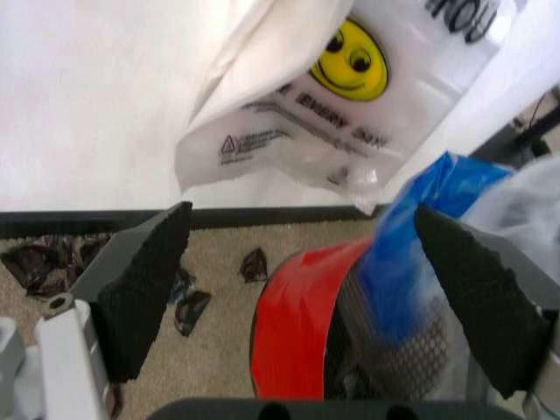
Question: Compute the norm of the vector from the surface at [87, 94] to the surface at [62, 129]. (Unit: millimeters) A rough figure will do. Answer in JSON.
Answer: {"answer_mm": 53}

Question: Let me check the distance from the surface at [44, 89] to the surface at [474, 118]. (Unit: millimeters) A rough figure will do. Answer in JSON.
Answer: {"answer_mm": 636}

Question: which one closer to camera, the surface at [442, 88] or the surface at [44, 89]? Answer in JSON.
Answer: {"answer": "surface at [44, 89]"}

